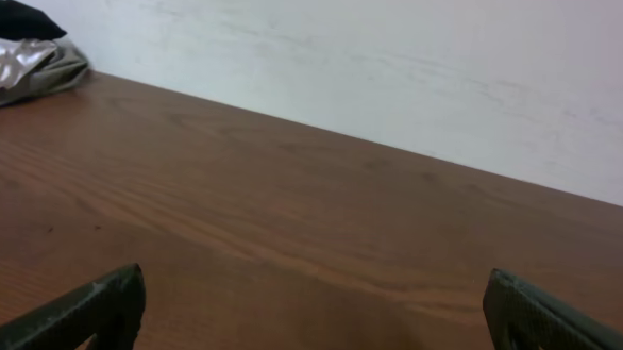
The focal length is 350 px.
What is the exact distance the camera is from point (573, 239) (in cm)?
45.4

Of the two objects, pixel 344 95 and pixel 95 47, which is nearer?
pixel 344 95

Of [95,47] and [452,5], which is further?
[95,47]

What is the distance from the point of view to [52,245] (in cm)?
30.5

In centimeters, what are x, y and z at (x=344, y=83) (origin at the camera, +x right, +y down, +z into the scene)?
(5.6, -15.2, 57.1)

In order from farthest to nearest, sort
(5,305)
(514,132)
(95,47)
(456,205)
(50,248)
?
(95,47), (514,132), (456,205), (50,248), (5,305)

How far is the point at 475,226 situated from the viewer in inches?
17.46

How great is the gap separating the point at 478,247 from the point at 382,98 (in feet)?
0.914

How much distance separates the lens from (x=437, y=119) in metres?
0.564

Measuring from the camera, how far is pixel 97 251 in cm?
30.8

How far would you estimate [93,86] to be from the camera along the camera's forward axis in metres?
0.606

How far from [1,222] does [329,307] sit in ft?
1.008

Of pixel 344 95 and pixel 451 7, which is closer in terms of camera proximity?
pixel 451 7

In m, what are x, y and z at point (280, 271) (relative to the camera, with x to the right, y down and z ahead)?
(-0.029, 0.090, 0.325)

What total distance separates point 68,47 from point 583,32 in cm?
86.1

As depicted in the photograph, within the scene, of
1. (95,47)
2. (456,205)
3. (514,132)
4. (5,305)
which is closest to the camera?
(5,305)

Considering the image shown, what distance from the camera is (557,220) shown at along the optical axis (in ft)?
1.605

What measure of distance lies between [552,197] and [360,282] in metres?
0.409

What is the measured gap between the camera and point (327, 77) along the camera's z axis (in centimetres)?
57.3

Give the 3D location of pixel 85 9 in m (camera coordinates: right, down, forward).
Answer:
(-0.410, -0.301, 0.618)

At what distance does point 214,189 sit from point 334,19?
1.056 ft

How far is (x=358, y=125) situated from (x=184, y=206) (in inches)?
13.18

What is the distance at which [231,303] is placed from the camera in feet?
0.943
